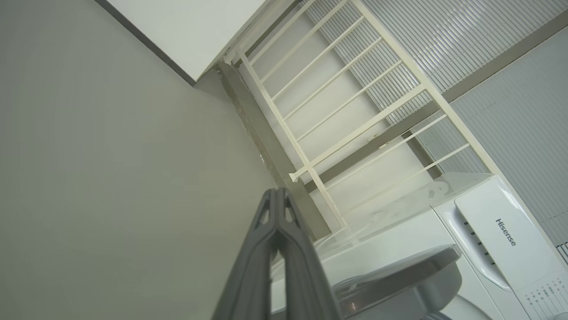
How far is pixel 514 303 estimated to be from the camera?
33.2 cm

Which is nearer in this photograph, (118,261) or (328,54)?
(118,261)

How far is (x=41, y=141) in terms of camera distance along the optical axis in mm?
557

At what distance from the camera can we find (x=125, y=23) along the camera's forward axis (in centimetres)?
108.6

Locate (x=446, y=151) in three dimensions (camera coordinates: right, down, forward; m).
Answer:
(0.820, -0.015, 1.079)

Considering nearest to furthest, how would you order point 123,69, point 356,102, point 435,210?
1. point 435,210
2. point 123,69
3. point 356,102

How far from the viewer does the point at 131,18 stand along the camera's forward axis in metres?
1.073

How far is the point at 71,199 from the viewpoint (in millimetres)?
539

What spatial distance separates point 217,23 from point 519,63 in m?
1.448

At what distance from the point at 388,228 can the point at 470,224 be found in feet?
0.448

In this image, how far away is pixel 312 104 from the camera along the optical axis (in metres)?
1.269

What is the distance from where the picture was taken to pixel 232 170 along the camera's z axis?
3.633 feet

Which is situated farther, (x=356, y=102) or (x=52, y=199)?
(x=356, y=102)

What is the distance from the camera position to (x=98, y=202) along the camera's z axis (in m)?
0.583

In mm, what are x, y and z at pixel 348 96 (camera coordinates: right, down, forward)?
(350, -314, 1181)

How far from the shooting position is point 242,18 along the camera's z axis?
1.066 meters

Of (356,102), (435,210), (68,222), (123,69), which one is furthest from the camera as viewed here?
(356,102)

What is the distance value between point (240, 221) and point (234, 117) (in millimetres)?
741

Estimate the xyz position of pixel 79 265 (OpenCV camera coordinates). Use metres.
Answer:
(-0.472, 0.256, 0.479)

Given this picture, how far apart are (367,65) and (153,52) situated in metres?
1.163

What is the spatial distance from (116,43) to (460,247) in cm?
144.9

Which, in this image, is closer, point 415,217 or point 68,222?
point 415,217

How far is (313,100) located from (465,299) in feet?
3.542
